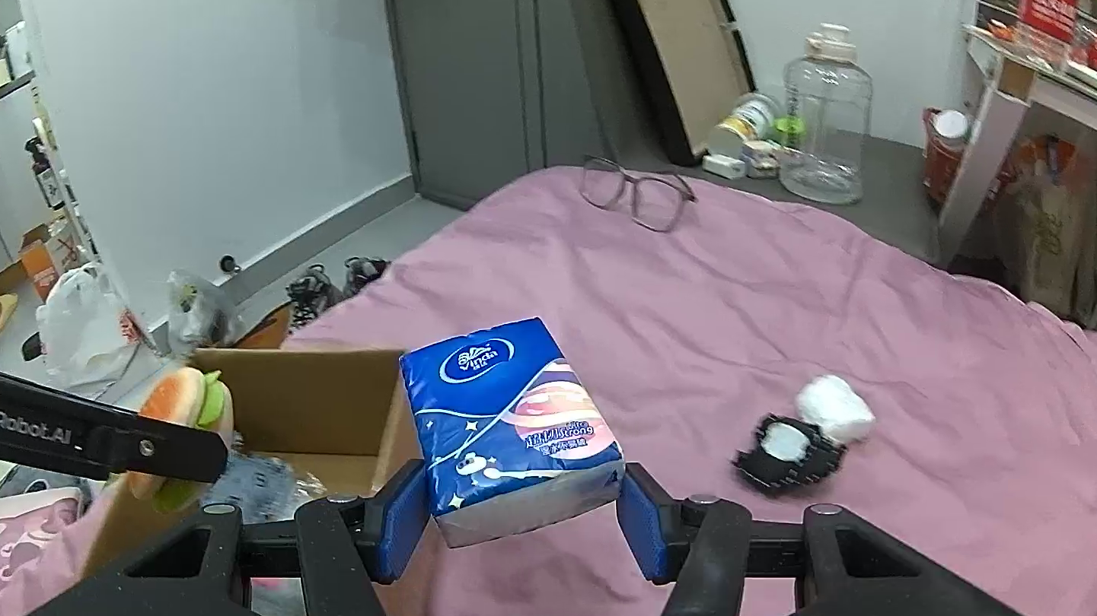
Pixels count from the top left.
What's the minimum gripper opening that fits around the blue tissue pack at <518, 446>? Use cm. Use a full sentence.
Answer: A gripper closing on the blue tissue pack at <518, 446> needs an opening of about 4.4 centimeters.
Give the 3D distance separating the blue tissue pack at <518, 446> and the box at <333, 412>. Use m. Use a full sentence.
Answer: A straight line from the blue tissue pack at <518, 446> to the box at <333, 412> would be 0.232 meters long.
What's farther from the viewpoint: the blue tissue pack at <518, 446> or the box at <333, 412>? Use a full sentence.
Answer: Ranking the blue tissue pack at <518, 446> and the box at <333, 412> by depth, the farther comes out as the box.
